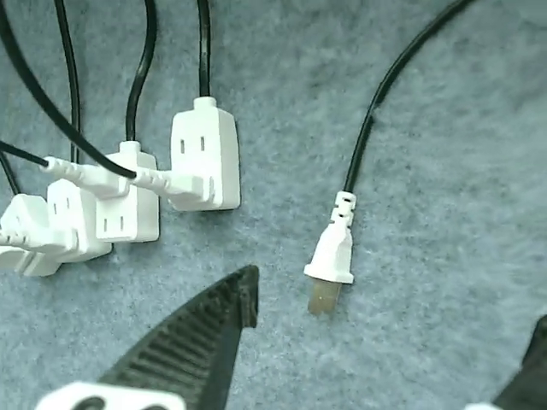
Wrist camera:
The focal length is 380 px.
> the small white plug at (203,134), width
It measures about 1.3in.
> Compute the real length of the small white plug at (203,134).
Roughly 2.2in.
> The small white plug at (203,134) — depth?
It's roughly 7.2in from the lens.
